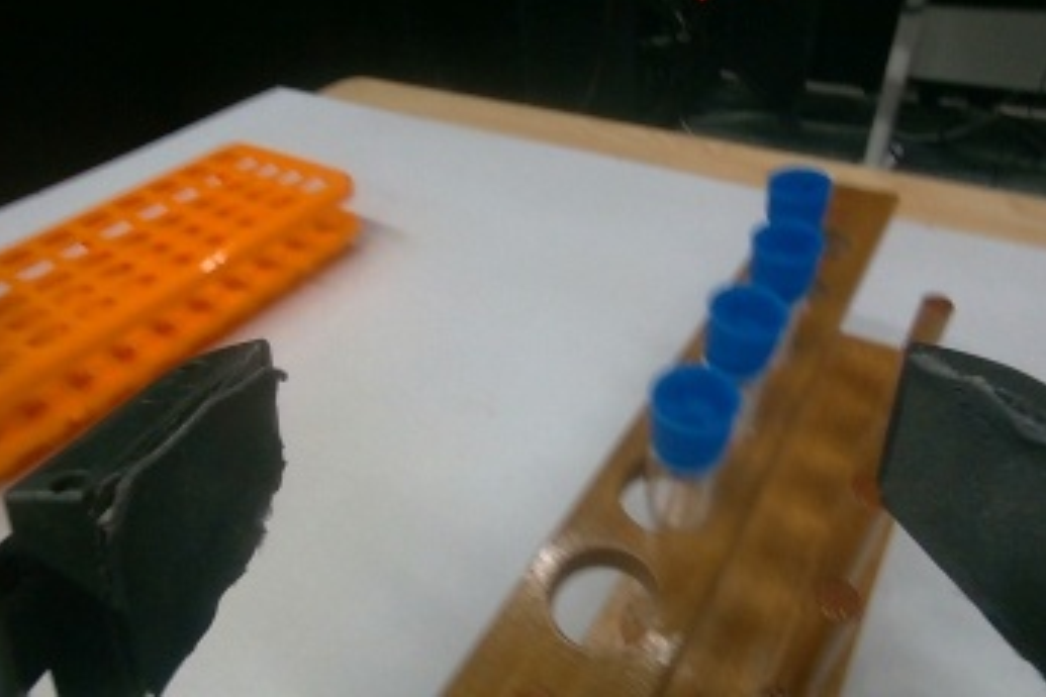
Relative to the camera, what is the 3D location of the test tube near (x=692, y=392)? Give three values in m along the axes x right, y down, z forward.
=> (0.034, 0.011, 0.125)
